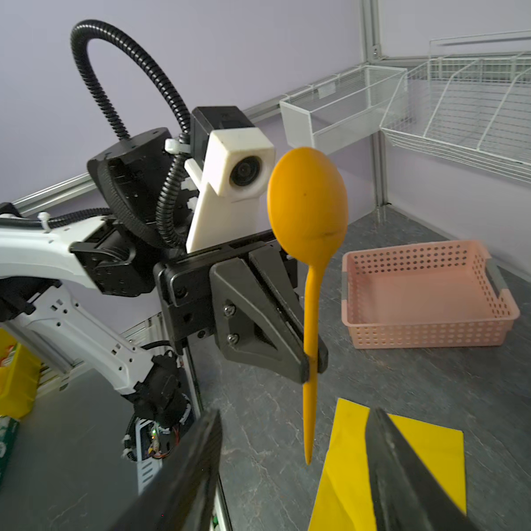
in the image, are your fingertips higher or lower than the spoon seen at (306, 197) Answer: Lower.
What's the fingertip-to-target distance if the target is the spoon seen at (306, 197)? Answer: 7.5cm.
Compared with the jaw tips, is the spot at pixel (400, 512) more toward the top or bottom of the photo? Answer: Bottom.
